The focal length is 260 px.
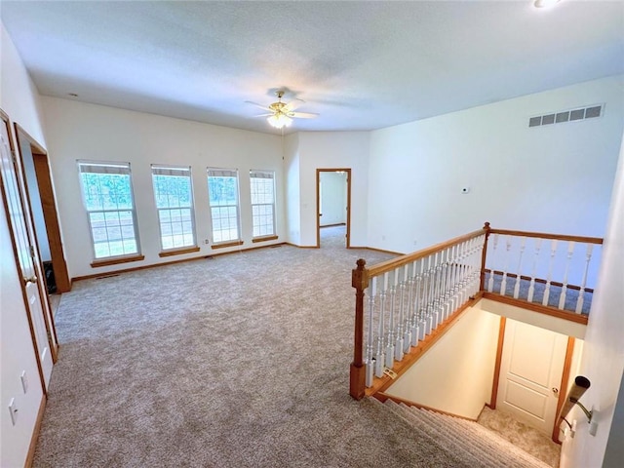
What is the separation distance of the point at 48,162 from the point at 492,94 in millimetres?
6400

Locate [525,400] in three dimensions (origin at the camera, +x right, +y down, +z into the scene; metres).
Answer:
(3.30, 2.58, 4.03)

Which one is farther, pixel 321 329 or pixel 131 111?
pixel 131 111

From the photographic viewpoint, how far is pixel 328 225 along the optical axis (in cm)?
1077

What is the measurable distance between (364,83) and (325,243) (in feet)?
14.7

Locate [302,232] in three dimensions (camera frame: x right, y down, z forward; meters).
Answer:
(-0.24, -0.04, 6.62)

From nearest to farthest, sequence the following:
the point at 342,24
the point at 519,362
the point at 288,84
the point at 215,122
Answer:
1. the point at 342,24
2. the point at 288,84
3. the point at 519,362
4. the point at 215,122

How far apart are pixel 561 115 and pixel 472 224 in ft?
6.15

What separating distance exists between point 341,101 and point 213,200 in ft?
11.3

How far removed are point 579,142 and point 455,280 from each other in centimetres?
260

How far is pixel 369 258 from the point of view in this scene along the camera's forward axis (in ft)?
18.2

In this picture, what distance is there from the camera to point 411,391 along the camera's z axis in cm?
241

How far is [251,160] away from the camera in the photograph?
20.4ft

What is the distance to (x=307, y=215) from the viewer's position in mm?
6570

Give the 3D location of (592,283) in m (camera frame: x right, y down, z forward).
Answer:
(3.60, 0.63, 3.34)

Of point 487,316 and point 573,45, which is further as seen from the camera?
point 487,316

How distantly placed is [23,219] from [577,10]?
15.1 ft

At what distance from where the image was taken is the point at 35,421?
63.2 inches

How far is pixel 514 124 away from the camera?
3.93m

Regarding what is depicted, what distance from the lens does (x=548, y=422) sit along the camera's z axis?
3.84 metres

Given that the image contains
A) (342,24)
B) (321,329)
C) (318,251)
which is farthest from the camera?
(318,251)

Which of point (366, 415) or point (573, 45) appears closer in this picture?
point (366, 415)

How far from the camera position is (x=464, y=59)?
275cm
